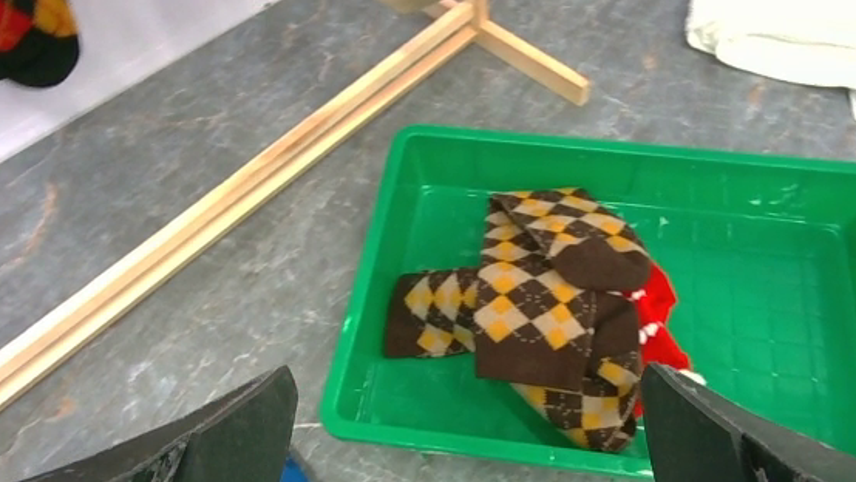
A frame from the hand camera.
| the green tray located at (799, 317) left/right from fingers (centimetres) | right: 24.3 |
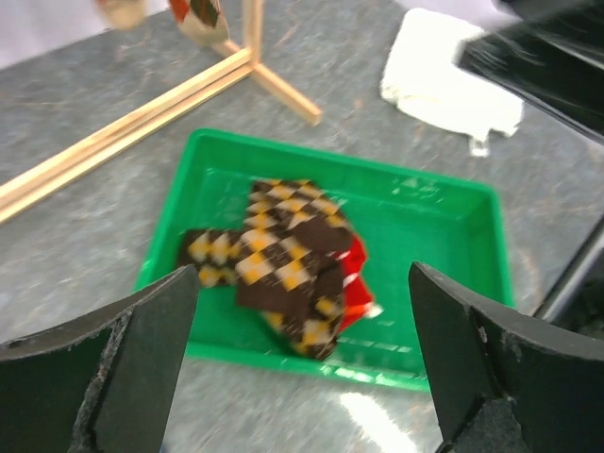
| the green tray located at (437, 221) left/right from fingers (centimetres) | right: 17.2 |
